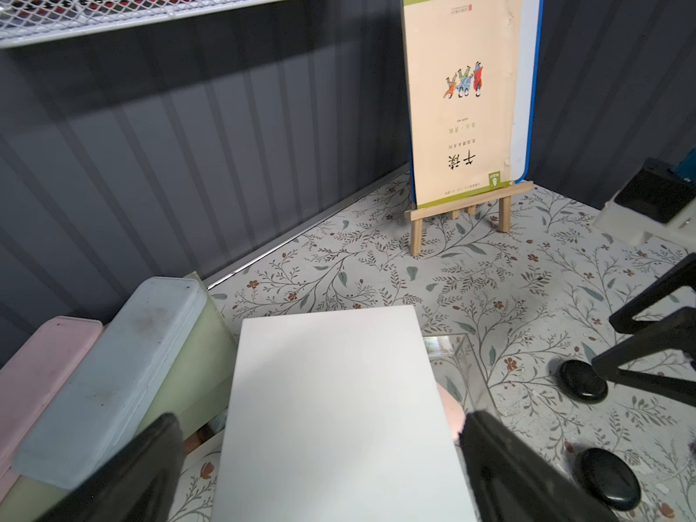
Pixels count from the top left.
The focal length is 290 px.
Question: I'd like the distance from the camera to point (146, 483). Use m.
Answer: The depth is 0.072 m.

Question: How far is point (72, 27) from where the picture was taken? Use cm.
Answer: About 18.2 cm from the camera.

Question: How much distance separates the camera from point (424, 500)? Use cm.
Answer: It's roughly 19.0 cm from the lens.

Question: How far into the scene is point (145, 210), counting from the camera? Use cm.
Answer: It's 39.1 cm away.

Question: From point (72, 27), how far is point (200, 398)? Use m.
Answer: I get 0.293 m.

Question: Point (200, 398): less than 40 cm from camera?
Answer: Yep

